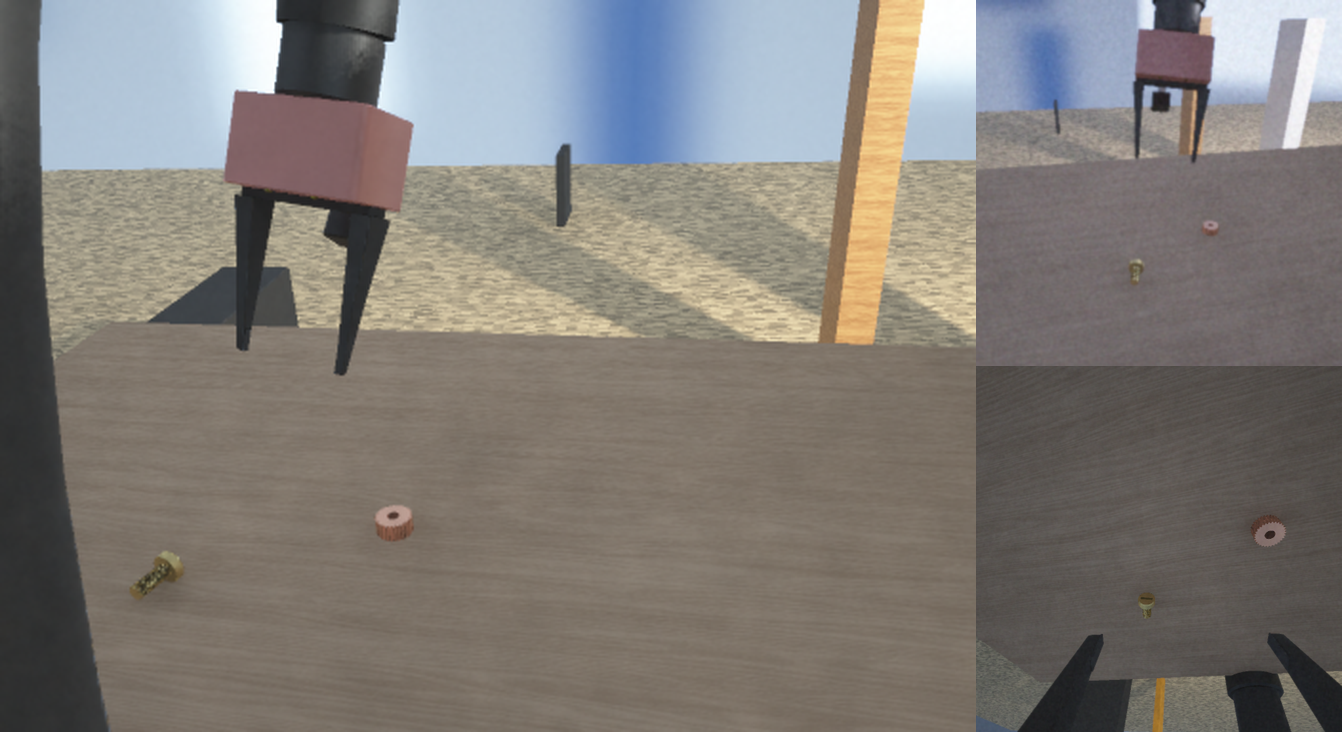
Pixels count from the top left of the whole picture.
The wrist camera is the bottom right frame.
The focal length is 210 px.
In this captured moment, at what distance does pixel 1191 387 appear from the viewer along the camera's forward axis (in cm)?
12.4

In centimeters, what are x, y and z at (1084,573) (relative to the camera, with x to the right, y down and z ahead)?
(-8.0, 2.7, 22.9)

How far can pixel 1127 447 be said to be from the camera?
0.15 m

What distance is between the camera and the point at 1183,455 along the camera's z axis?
0.484 ft

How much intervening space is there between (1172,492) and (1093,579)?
0.13m

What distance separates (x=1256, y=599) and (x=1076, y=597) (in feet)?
0.69

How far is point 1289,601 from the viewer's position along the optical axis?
229 mm

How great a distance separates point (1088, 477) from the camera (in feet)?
0.54

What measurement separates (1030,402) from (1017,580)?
187 millimetres

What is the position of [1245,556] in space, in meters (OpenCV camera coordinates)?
(0.082, 0.007, 0.197)

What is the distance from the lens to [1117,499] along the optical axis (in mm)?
172

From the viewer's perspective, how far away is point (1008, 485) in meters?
0.17

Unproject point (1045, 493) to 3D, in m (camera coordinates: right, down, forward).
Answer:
(-0.094, -0.045, 0.175)

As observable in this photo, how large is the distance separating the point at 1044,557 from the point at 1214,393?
0.21 m

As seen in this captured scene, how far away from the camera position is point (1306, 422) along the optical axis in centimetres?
12.9

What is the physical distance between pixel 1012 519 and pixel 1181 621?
0.22 metres

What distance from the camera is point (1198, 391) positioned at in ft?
0.41

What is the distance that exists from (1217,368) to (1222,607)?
0.22 metres
